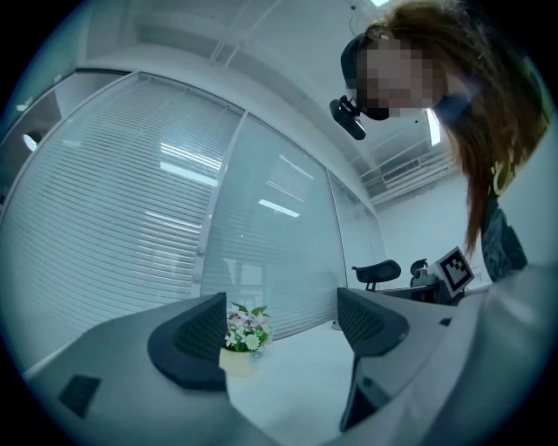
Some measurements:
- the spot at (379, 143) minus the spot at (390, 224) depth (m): -0.54
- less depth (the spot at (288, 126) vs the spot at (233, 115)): spot at (233, 115)
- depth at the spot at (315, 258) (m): 0.84
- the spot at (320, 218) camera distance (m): 1.04
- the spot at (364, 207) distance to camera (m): 2.16
